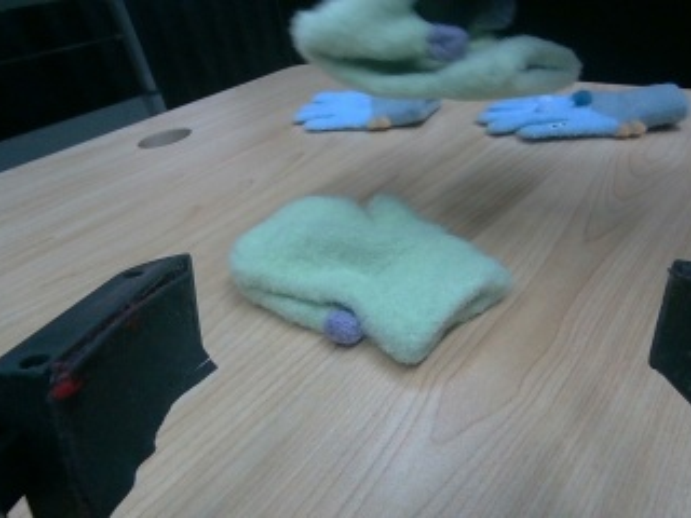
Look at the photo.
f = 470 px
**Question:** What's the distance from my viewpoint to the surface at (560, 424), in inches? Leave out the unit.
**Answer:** 5.6

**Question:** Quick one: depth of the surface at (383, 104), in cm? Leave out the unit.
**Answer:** 39.2

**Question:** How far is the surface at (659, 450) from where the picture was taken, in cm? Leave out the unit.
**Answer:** 12.8

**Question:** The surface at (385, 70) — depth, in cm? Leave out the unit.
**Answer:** 19.9

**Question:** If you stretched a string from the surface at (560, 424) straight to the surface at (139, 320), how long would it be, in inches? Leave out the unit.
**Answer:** 5.0

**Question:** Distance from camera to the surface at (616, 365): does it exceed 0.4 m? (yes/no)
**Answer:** No.

